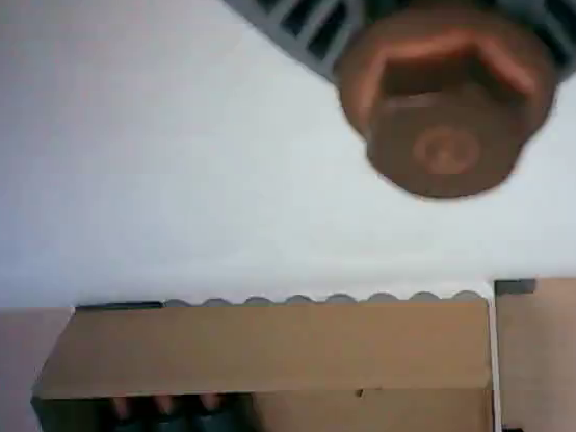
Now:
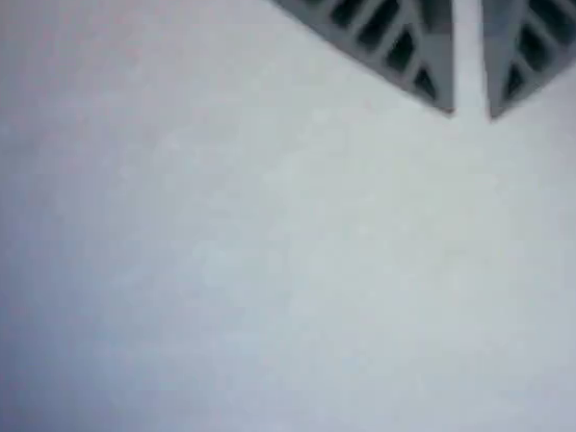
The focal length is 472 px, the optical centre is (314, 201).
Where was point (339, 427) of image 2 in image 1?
out of view
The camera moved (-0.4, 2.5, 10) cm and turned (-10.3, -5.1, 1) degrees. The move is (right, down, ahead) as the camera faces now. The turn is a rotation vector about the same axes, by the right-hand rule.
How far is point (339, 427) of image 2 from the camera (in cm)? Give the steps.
Same point in image 1: out of view, so can't triangulate
Estimated depth: about 15.6 cm
